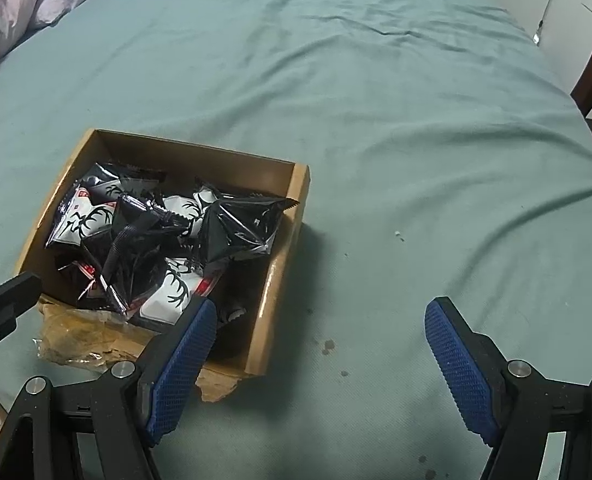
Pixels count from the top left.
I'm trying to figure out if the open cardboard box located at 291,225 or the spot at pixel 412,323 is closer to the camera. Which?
open cardboard box located at 291,225
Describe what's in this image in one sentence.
An open cardboard box full of shiny black packets with white and red labels sits on a wrinkled green cloth, with two black and blue gripper fingers in the foreground.
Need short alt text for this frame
Box of black packets on green cloth
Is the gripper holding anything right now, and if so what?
No, the fingers are open with nothing gripped between them.
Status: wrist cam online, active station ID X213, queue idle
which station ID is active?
X213
